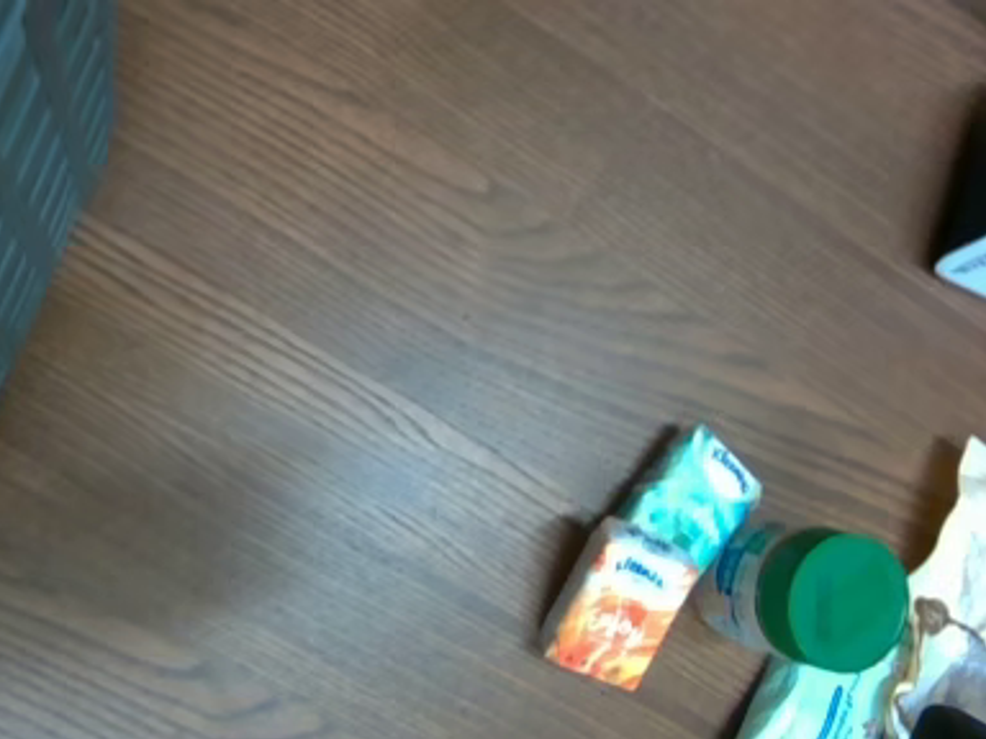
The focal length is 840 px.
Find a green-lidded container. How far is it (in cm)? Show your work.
Pixel: (802, 594)
Edges: (790, 657), (821, 530)
Size in pixels = sqrt((821 - 790)^2 + (657 - 530)^2) = 131 px
True size: about 6.0 cm
Distance = focal length * true size / size in pixels = 840 * 6.0 / 131 = 38.5 cm
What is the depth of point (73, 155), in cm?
30.0
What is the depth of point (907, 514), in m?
0.488
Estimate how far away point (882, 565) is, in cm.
38.5
